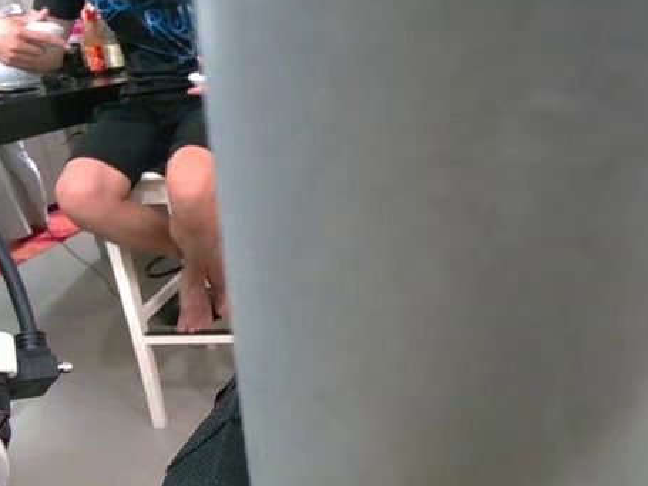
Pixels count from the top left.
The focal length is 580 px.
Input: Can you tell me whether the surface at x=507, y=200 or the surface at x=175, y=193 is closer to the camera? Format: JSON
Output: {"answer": "surface at x=507, y=200"}
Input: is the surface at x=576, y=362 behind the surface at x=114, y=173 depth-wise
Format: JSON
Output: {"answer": false}
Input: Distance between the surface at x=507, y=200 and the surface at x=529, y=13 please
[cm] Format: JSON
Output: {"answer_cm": 1.0}
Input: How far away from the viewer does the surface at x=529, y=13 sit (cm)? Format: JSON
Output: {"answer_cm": 3.2}
